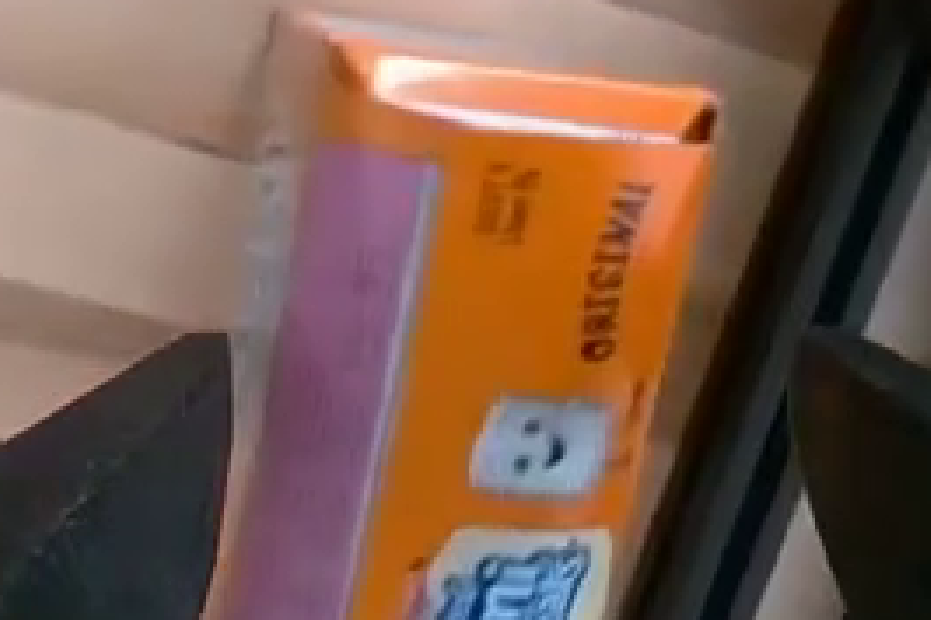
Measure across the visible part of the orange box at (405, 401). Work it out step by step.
True size ≈ 3.9 cm
Edge pixels: (265, 381), (646, 436)
Apparent size = √((646 − 265)² + (436 − 381)²) = 385 px
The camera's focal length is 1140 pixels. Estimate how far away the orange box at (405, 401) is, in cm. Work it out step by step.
Depth = focal length × true size / apparent size = 1140 × 3.9 / 385 = 11.5 cm
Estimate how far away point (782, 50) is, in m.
0.246
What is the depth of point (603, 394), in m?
0.115
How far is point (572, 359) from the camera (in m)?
0.113
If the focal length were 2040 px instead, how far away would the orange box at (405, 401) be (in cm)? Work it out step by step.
Depth = focal length × true size / apparent size = 2040 × 3.9 / 385 = 20.7 cm
